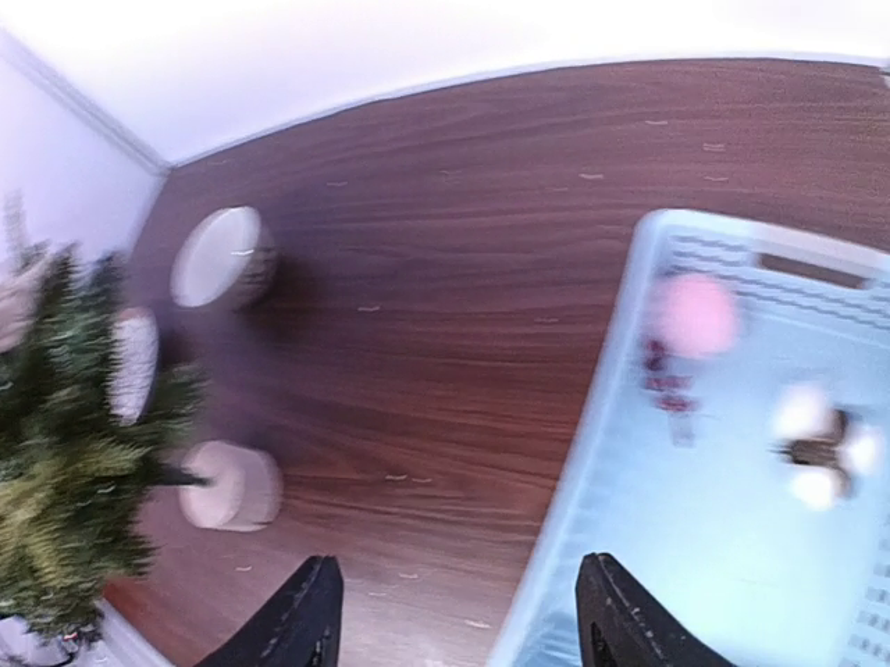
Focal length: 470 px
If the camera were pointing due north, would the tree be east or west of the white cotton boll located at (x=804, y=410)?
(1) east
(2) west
(2)
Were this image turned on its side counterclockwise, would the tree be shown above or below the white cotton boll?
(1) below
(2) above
(1)
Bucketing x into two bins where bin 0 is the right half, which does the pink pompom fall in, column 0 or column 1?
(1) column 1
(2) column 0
(2)
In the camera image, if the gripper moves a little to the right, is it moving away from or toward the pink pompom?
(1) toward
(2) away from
(1)
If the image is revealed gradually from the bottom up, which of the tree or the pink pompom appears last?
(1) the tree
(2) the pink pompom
(2)
